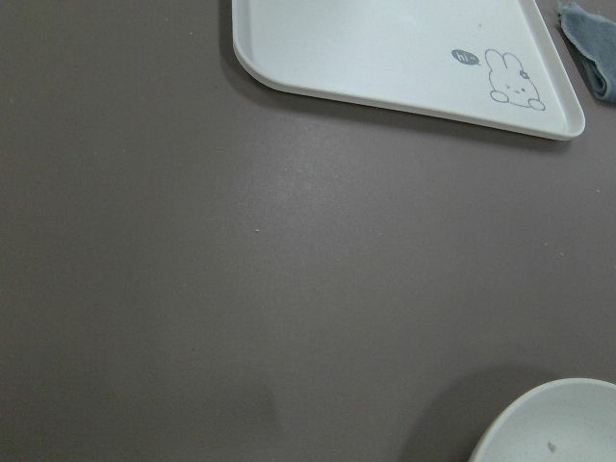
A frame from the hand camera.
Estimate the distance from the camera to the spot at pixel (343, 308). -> It's roughly 245 mm from the lens.
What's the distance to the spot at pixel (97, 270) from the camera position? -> Estimated at 210 mm.
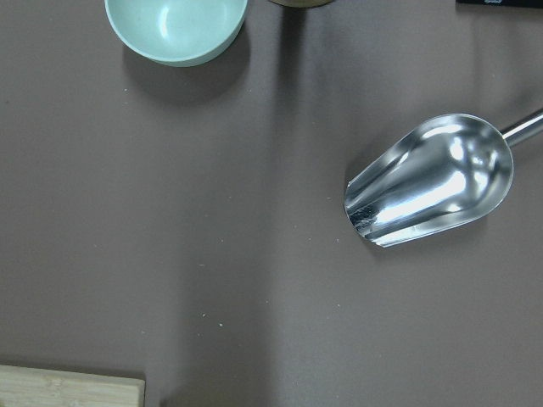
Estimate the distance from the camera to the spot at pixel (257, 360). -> It's roughly 386 mm from the lens.
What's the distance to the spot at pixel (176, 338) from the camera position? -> Estimated at 393 mm.
